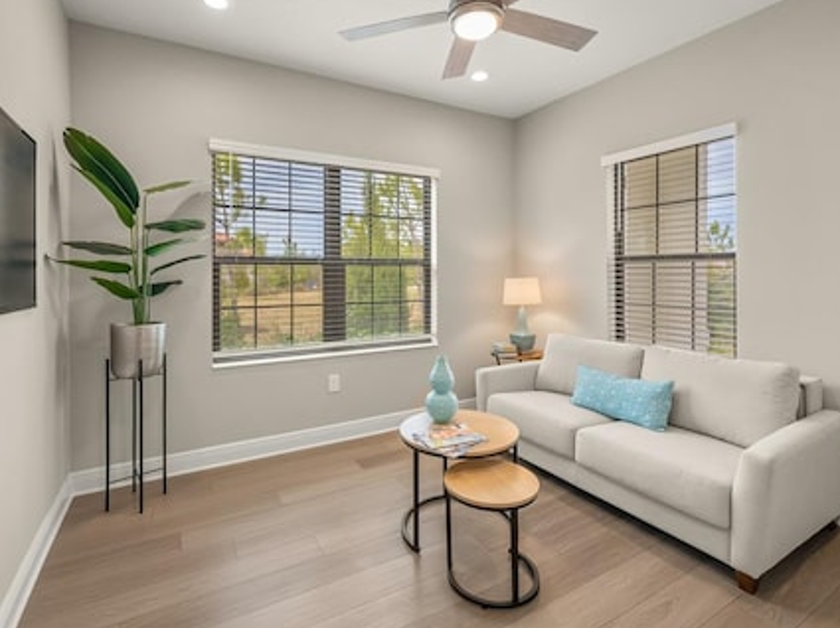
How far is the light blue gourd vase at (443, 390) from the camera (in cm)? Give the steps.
Edge pixels: (441, 355), (441, 424)
Real size ≈ 35.0 cm
Size in pixels = 424 - 355 = 69 px
Focal length ≈ 450 px
Distance = focal length * real size / size in pixels = 450 * 35.0 / 69 = 228.3 cm
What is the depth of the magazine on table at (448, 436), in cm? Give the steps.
Edge pixels: (412, 434), (482, 442)
Real size ≈ 33.8 cm
Size in pixels = sqrt((482 - 412)^2 + (442 - 434)^2) = 70 px
Distance = focal length * real size / size in pixels = 450 * 33.8 / 70 = 217.3 cm
